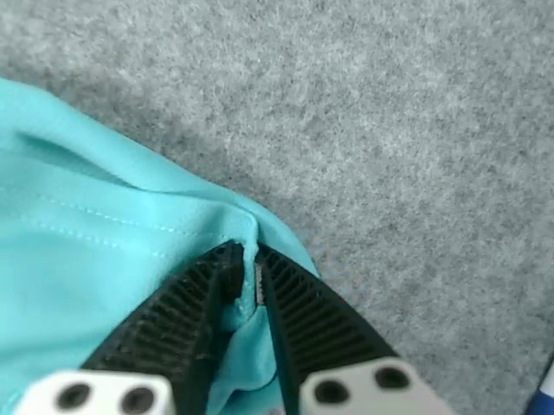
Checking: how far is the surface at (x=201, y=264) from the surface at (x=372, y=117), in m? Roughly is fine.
The distance is about 0.07 meters.

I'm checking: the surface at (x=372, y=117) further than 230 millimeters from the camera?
No

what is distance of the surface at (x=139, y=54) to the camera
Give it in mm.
Depth: 124 millimeters.

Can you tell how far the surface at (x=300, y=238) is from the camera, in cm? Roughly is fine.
Somewhere near 13 centimeters.

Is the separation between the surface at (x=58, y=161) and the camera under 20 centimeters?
Yes

